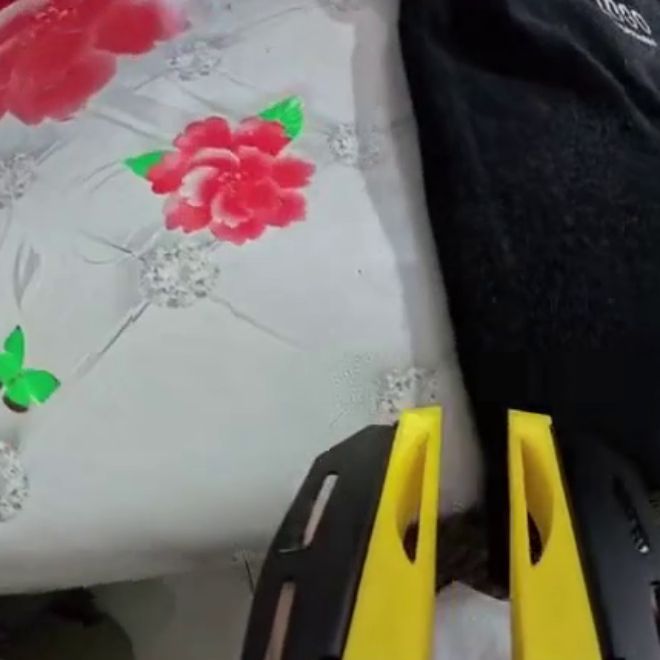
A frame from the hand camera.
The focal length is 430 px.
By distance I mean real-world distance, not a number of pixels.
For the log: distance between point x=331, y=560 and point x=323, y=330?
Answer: approximately 139 mm
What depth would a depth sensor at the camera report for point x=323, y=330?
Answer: approximately 207 mm
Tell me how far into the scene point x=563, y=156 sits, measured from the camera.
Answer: approximately 256 mm
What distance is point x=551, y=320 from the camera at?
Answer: approximately 218 mm
